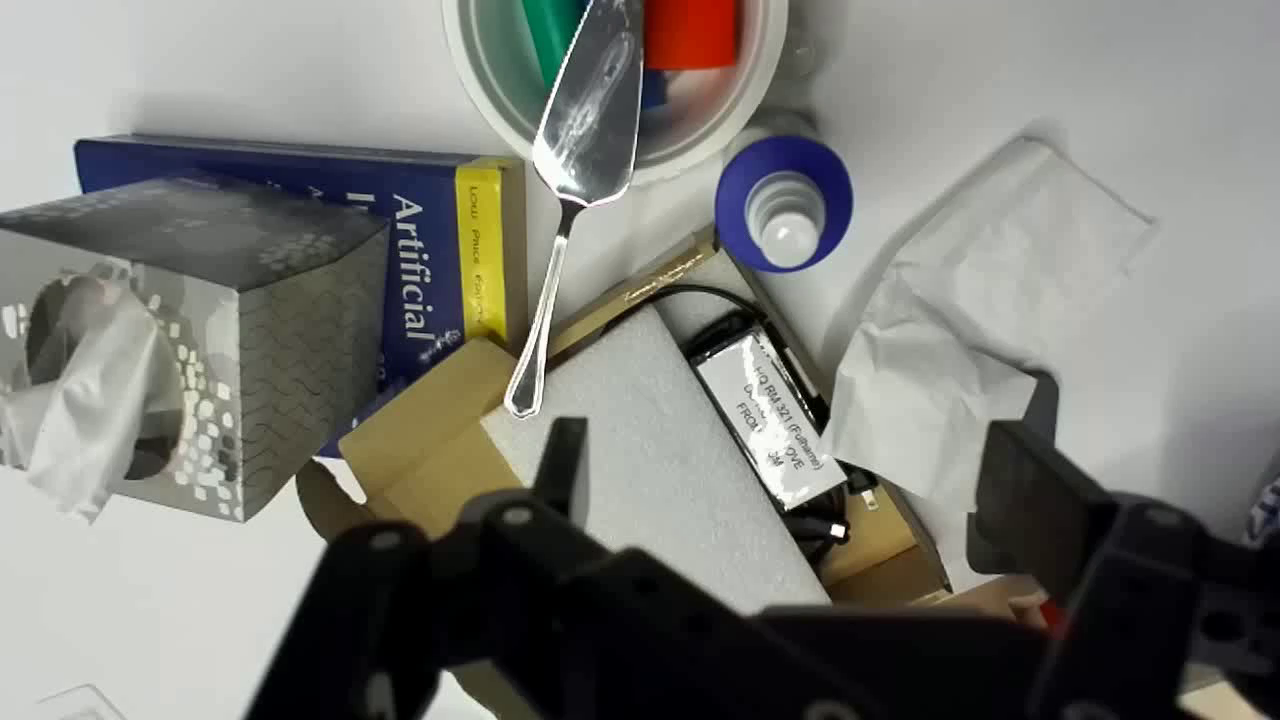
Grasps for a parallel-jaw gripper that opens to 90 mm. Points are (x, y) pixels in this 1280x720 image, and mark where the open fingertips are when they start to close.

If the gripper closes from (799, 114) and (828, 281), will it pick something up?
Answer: Yes

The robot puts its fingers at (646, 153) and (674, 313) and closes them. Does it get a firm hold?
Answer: No

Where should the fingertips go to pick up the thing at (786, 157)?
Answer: [[777, 120], [806, 305]]

